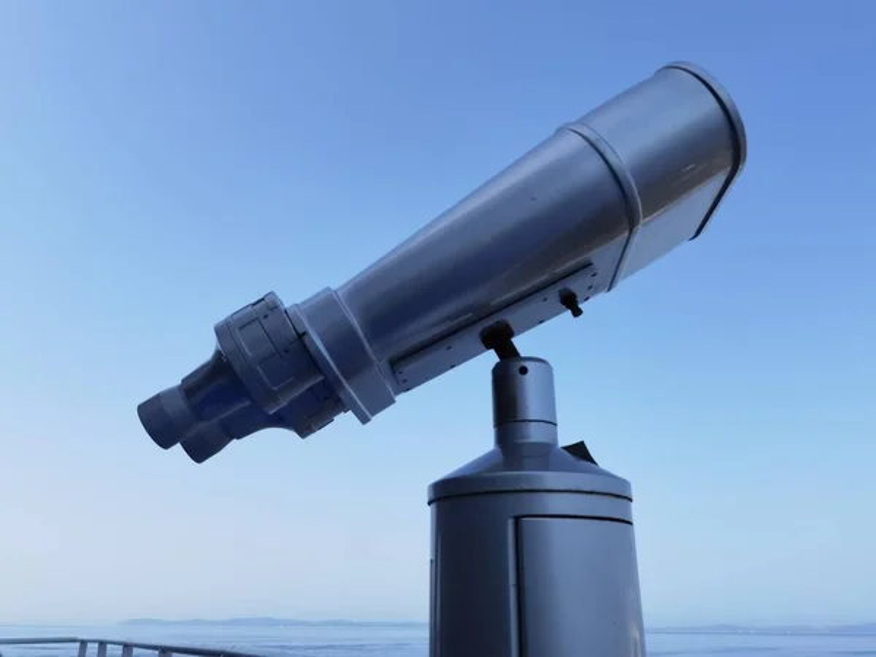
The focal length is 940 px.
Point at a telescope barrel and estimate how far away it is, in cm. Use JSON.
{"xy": [472, 269], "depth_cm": 91.4}
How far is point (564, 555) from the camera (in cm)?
81.1
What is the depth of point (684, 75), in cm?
94.2
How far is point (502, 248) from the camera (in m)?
0.909
